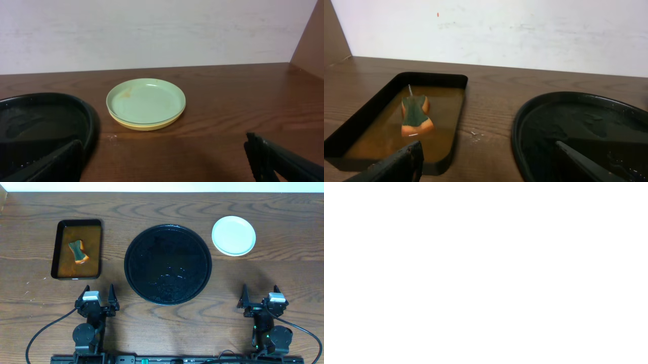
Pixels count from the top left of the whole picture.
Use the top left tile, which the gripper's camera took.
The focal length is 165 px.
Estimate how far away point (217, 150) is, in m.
0.290
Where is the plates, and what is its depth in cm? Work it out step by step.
Position in the image: (146, 103)
Edge pixels: (106, 104), (185, 104)
Span in the image = 185 − 106 = 79 px
Actual span ≈ 17.9 cm
Depth = focal length × actual span / span in the image = 165 × 17.9 / 79 = 37.4 cm
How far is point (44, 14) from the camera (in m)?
0.504
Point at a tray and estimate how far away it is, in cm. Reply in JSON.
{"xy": [45, 121], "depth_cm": 35.9}
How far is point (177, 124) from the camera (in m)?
0.351
